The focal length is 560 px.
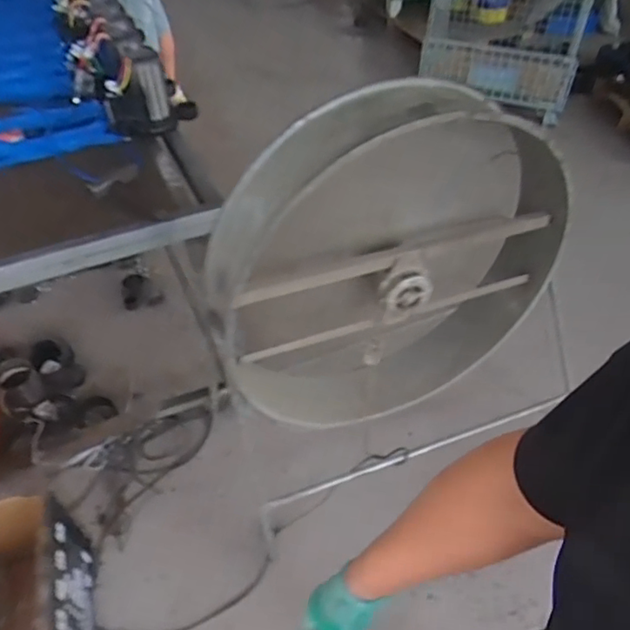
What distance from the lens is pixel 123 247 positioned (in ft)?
3.773

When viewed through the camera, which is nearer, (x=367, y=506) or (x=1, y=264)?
(x=1, y=264)

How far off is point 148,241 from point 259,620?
0.922m

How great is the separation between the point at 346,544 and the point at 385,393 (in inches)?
16.96

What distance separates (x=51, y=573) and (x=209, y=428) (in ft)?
1.940

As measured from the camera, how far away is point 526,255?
4.261 ft

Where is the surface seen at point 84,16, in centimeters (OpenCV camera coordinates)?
(-66.9, -86.9, 162.5)

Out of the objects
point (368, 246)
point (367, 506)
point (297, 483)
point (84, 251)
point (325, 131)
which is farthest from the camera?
point (297, 483)

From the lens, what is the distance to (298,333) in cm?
122.7

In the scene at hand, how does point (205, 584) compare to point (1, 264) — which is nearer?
point (1, 264)

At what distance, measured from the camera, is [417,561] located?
1.842 feet

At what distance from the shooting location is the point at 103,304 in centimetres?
219.1

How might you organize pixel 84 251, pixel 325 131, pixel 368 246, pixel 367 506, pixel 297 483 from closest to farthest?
1. pixel 325 131
2. pixel 84 251
3. pixel 368 246
4. pixel 367 506
5. pixel 297 483

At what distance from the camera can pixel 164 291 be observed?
2.093 metres

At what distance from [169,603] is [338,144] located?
1.142 meters

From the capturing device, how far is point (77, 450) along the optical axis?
1.628 meters

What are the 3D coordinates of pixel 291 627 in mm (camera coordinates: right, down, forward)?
(-54, 735, 1313)

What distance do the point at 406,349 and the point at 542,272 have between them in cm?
42.0

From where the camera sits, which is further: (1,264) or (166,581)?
(166,581)

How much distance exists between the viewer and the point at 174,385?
177.7 cm

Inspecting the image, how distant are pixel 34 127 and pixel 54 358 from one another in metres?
0.771

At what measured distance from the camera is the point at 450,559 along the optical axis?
542mm

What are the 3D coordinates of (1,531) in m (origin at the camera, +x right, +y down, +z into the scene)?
(-0.686, 0.473, 1.222)
